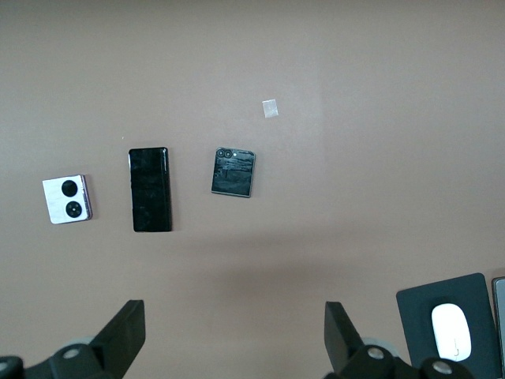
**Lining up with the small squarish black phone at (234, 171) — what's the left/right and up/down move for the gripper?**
The offset is 2.7 cm left and 6.6 cm up.

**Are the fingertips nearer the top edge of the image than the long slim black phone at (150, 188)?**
No.

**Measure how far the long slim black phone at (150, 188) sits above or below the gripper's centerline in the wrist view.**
Offset is 3.5 cm up.

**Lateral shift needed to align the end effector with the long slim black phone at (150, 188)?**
18.4 cm left, more or less.

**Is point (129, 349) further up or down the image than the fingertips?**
In the image, point (129, 349) appears further down.

